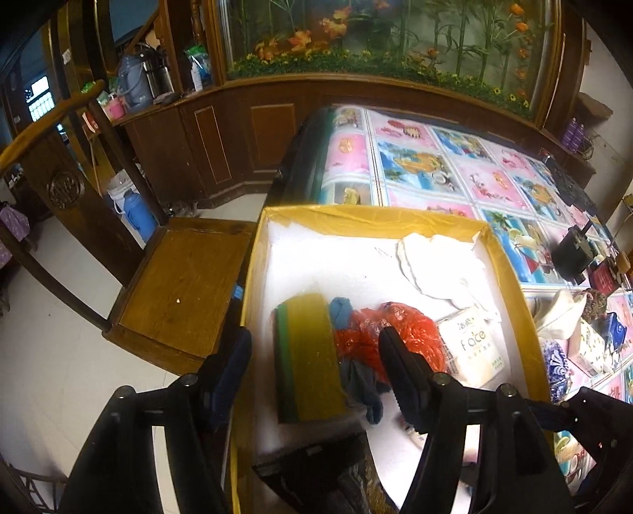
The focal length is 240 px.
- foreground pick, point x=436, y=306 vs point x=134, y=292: point x=436, y=306
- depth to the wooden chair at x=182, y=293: 526 millimetres
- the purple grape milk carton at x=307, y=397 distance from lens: can't see any purple grape milk carton
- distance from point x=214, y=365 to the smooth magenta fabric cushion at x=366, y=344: no smooth magenta fabric cushion in view
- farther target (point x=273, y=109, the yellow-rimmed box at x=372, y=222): point x=273, y=109
